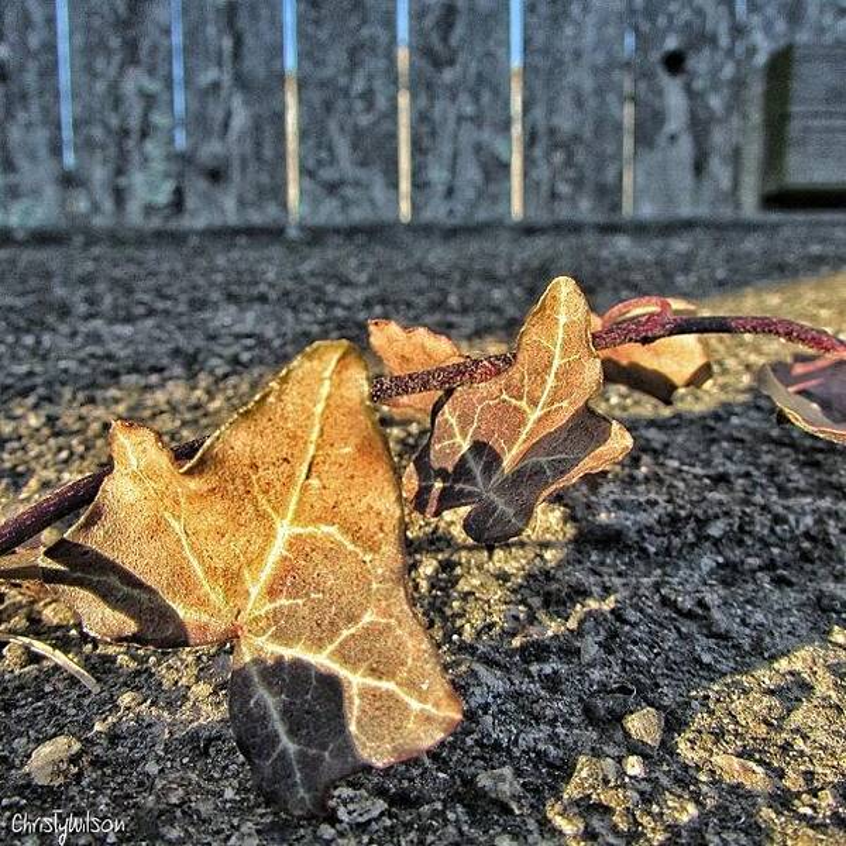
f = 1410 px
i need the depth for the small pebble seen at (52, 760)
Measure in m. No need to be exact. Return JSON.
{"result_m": 0.16}

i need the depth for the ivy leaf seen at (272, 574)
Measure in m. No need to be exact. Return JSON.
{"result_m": 0.14}

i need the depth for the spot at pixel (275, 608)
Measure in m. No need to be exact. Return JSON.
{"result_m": 0.14}

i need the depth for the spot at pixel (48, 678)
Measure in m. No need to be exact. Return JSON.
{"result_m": 0.18}

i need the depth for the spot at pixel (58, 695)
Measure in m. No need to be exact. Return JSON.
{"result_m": 0.17}

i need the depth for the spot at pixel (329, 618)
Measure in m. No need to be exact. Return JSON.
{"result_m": 0.14}

